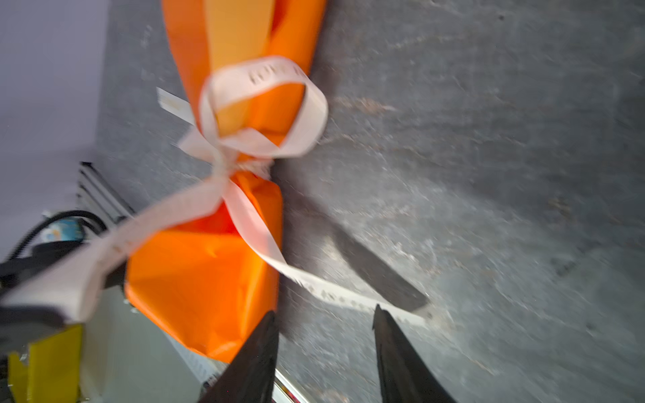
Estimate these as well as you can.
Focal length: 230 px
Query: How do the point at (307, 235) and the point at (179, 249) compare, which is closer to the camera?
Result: point at (179, 249)
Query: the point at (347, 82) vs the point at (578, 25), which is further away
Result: point at (347, 82)
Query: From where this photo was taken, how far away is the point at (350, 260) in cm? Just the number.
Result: 22.4
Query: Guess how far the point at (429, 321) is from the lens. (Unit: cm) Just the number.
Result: 19.3
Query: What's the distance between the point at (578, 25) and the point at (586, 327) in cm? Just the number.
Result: 18.4
